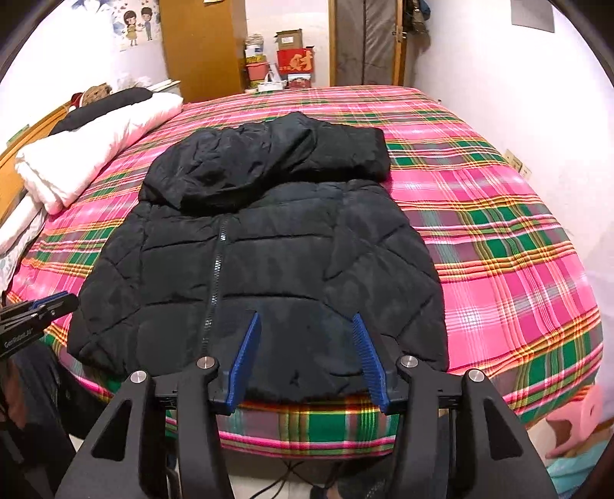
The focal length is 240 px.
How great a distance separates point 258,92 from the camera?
3.520 ft

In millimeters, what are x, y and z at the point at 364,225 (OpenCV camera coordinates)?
(74, -39, 287)

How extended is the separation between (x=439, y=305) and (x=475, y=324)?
0.07 metres

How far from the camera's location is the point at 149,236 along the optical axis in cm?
30.2

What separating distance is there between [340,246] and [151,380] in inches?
9.28

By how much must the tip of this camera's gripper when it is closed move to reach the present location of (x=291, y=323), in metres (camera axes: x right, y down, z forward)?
(-0.013, 0.026, 0.089)

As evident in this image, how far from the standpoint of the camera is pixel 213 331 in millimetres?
213

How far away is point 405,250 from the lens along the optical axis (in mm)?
254

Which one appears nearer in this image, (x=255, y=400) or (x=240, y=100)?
(x=255, y=400)

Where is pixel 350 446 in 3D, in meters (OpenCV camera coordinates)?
(0.044, 0.184, 0.172)

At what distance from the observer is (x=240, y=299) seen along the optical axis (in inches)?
9.34

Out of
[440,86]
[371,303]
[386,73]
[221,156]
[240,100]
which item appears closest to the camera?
[371,303]

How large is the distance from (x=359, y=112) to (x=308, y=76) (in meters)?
2.02

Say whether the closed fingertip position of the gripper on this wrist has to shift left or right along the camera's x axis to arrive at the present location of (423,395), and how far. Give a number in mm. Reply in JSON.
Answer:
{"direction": "right", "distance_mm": 36}

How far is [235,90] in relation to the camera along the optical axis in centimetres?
189.6

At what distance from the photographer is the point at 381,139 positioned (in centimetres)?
40.6

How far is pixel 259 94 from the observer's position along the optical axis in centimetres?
103.7

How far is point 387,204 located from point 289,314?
0.21 meters

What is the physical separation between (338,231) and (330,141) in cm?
18.7

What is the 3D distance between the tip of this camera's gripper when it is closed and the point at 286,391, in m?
0.09

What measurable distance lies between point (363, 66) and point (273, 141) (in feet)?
9.85

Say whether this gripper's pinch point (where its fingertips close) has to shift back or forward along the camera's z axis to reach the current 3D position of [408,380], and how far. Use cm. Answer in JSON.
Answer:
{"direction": "back", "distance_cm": 6.3}

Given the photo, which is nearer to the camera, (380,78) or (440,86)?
(440,86)

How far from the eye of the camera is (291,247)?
0.27 meters

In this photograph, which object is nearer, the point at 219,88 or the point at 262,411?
the point at 262,411

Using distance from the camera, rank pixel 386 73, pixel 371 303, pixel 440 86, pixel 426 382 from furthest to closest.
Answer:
pixel 386 73 → pixel 440 86 → pixel 371 303 → pixel 426 382

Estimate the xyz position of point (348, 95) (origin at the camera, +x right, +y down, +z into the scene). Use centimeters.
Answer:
(19.9, -74.1, 88.2)
